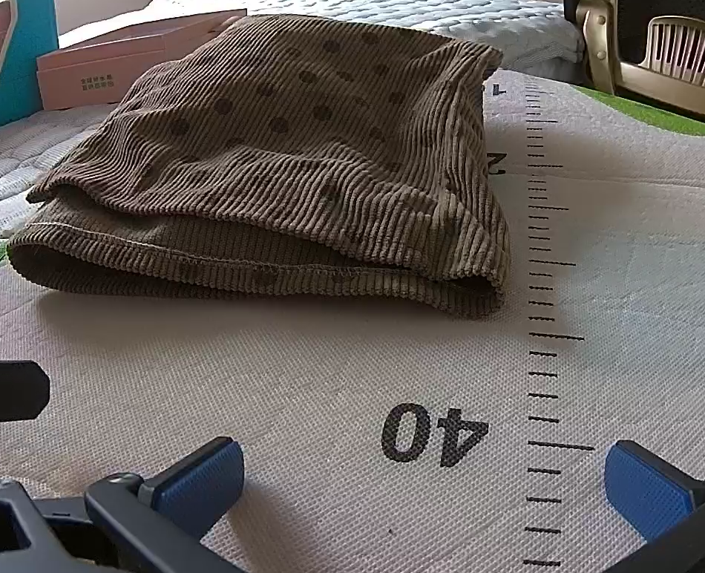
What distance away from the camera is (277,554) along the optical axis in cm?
13.3

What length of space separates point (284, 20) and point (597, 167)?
0.668ft

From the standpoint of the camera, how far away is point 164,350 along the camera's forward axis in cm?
20.2

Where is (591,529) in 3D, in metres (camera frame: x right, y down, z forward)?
(0.063, 0.065, 0.128)

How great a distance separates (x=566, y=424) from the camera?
158mm

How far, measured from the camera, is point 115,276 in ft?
0.781

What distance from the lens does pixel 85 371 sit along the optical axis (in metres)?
0.197

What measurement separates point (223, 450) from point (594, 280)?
162 millimetres

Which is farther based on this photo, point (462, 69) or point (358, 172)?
point (462, 69)

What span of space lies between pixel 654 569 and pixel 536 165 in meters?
0.263

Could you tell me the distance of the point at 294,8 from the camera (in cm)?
111.6

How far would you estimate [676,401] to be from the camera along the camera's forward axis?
15.7 cm

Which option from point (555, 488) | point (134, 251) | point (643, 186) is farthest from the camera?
point (643, 186)

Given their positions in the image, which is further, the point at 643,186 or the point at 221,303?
the point at 643,186

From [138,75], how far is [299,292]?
419 mm

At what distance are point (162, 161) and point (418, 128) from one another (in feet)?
0.411

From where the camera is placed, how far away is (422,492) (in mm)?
146

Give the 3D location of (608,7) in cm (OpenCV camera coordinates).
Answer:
(48.1, -56.2, 90.3)

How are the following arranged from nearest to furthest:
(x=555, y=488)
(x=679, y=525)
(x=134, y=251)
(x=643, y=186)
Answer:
(x=679, y=525) → (x=555, y=488) → (x=134, y=251) → (x=643, y=186)

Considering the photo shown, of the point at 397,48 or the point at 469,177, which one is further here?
the point at 397,48

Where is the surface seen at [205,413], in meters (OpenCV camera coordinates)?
(-0.050, 0.041, 0.176)

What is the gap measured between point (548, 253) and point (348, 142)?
0.362ft

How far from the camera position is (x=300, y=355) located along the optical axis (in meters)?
0.194
